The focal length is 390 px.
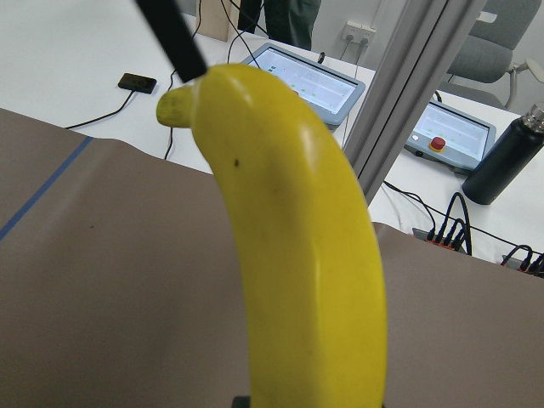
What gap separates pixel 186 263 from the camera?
1.622 ft

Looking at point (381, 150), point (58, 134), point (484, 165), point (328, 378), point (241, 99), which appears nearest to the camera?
point (328, 378)

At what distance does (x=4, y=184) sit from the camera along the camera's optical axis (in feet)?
1.710

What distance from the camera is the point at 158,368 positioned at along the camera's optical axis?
0.408m

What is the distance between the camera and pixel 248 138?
4.71 inches

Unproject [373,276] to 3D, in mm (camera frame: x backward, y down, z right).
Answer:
(-113, 21, 29)

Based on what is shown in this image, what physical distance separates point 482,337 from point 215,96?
516 mm

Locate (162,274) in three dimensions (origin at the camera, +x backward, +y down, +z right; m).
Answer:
(-0.479, 0.088, -0.134)

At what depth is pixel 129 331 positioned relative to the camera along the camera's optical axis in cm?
42.7

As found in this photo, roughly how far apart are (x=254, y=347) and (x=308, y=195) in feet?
0.159

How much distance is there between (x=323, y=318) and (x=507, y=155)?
2.608 feet

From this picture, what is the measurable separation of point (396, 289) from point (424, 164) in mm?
455

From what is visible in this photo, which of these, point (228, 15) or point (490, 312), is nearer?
point (490, 312)

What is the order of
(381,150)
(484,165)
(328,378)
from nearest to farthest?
(328,378)
(381,150)
(484,165)

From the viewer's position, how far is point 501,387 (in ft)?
1.526

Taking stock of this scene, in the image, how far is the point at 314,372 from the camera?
0.103m

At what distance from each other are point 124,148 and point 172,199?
124mm

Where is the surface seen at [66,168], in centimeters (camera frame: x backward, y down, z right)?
(-55.7, -4.8, -29.2)

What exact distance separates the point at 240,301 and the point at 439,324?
26.0 centimetres

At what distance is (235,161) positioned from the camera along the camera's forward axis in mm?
123

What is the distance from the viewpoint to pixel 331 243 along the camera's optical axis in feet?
0.354

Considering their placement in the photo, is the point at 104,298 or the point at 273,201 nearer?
the point at 273,201

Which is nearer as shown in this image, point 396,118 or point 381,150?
point 396,118
